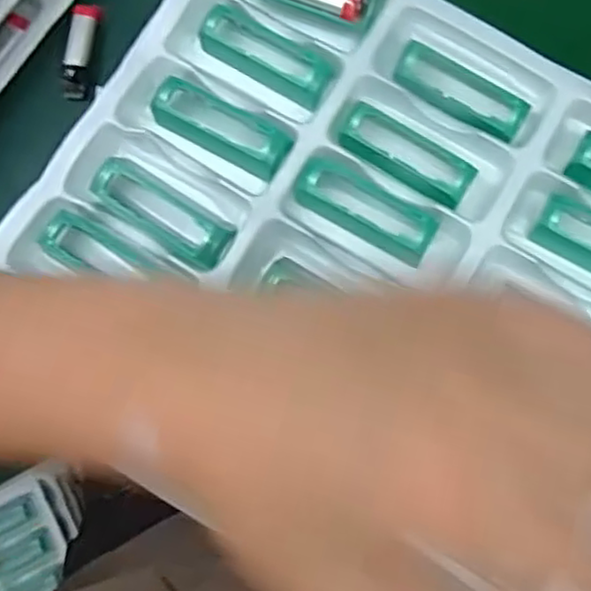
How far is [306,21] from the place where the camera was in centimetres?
38.8

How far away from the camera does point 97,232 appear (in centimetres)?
38.9

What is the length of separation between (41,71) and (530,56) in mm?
341

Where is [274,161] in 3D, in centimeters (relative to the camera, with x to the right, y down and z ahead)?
(-1.0, -7.7, 37.3)

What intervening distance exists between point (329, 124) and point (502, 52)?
111 mm

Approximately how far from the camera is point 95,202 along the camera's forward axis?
1.270 ft

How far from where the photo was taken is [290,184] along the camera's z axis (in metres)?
0.38

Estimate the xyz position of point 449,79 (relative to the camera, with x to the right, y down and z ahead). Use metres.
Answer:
(0.088, -0.124, 0.365)

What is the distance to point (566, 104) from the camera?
363mm

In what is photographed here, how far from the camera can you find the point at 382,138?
1.227ft

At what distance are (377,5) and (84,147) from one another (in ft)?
0.61

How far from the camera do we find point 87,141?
0.39 m

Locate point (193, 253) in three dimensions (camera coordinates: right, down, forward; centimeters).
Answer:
(-5.2, -2.5, 36.6)

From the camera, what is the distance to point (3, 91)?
0.49m

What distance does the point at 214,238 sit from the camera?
1.202ft
